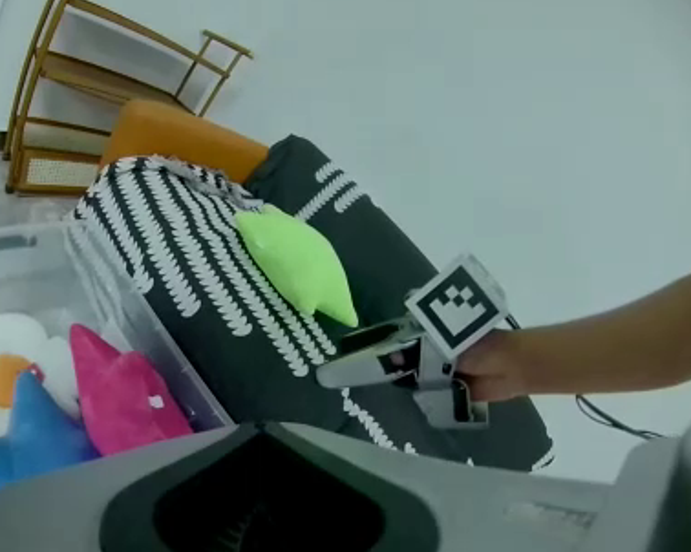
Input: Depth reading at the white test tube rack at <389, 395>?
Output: No white test tube rack in this image
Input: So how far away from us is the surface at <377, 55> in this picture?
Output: About 36.9 in
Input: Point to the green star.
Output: <297, 264>
